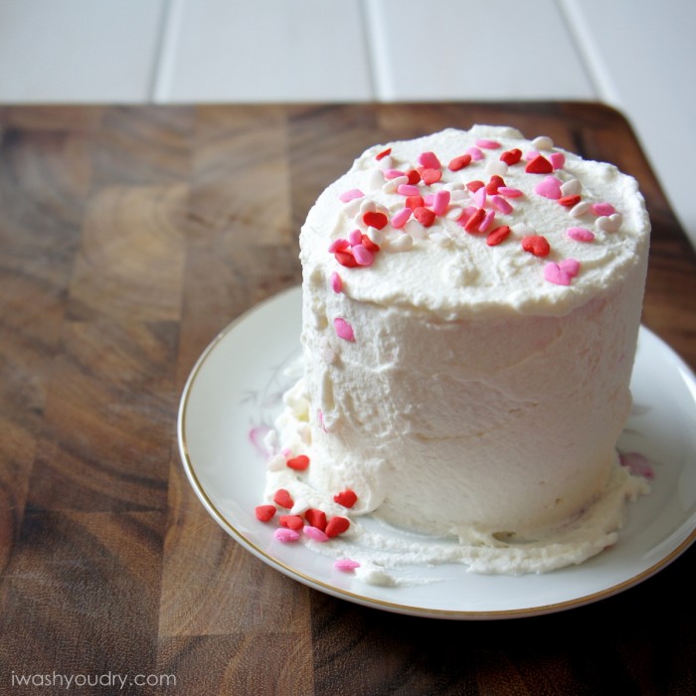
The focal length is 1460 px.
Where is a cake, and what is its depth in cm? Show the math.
Pixel: (464, 352)
Opposite edges: (429, 559), (508, 129)
Size in the image = √((508 − 429)² + (559 − 129)²) = 437 px
Real size ≈ 11.5 cm
Distance from the camera = focal length × real size / size in the image = 1460 × 11.5 / 437 = 38.4 cm
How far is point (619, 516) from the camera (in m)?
0.40
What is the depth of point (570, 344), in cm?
36.9
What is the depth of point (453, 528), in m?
0.40
